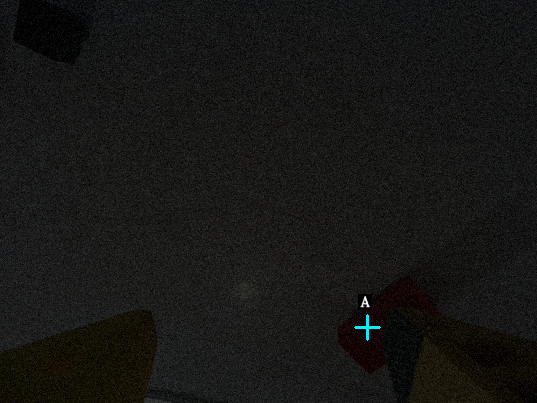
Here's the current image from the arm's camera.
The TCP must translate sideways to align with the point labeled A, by 7 cm to the right.
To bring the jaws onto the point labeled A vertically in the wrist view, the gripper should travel 10 cm down.
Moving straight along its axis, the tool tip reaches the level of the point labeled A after 9 cm.
